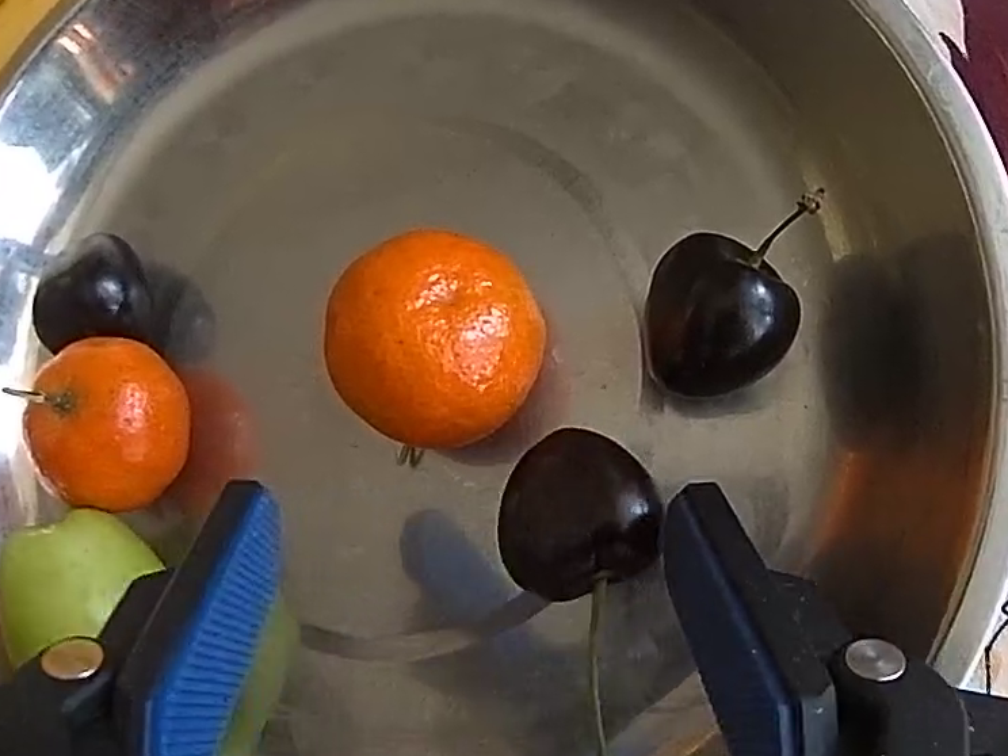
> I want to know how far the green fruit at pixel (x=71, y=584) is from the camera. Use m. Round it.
Roughly 0.13 m.
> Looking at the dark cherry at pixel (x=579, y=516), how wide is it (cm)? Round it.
Roughly 3 cm.
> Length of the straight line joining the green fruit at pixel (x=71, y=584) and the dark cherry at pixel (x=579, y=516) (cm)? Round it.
Roughly 9 cm.
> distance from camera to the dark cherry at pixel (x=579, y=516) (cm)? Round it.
Roughly 12 cm.
